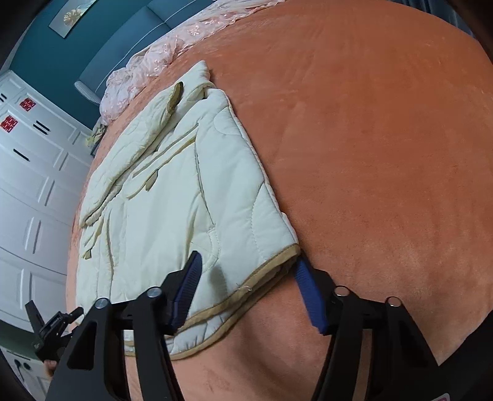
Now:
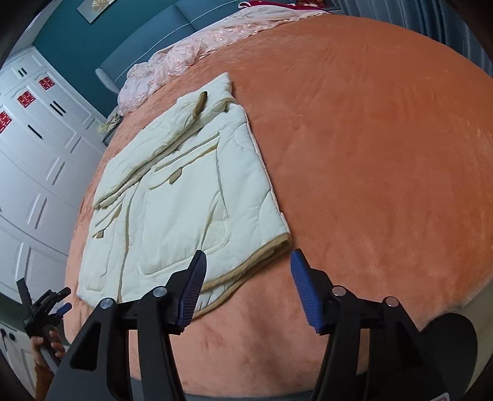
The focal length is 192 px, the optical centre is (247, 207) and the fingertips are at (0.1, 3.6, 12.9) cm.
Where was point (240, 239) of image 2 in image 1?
[232, 256]
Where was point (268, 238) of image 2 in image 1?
[268, 254]
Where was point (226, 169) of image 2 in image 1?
[207, 163]
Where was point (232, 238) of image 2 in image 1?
[221, 255]
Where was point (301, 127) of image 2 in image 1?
[297, 105]
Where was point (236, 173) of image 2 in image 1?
[219, 166]
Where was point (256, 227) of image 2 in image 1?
[249, 237]
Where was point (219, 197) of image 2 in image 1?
[200, 200]
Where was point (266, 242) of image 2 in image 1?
[265, 259]
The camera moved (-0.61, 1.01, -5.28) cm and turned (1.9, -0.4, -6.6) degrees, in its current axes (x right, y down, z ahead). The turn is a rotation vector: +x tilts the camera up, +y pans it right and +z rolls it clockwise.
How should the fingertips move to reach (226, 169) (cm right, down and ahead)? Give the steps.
In image 1: (207, 163)
Lens distortion: too large to triangulate
Estimated depth ≈ 22.2 cm
Right of the camera = (x - centre x) * depth / focal length = (226 - 247) * 22.2 / 192 = -2.4 cm
Down from the camera = (y - centre y) * depth / focal length = (169 - 207) * 22.2 / 192 = -4.4 cm
Offset = (right, down, depth) - fingertips = (-2.4, -4.4, 22.2) - (0.1, 3.6, 12.9) = (-2.5, -8.0, 9.3) cm
If I closed now, would that point be between the fingertips? no
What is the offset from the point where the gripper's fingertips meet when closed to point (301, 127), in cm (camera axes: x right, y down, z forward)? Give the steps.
In image 1: (297, 105)
Lens distortion: too large to triangulate
Estimated depth ≈ 23.5 cm
Right of the camera ≈ 7.2 cm
Down from the camera ≈ -10.8 cm
Offset = (right, down, depth) - fingertips = (7.2, -10.8, 23.5) - (0.1, 3.6, 12.9) = (7.1, -14.4, 10.6) cm
If I closed now, would that point be between the fingertips? no
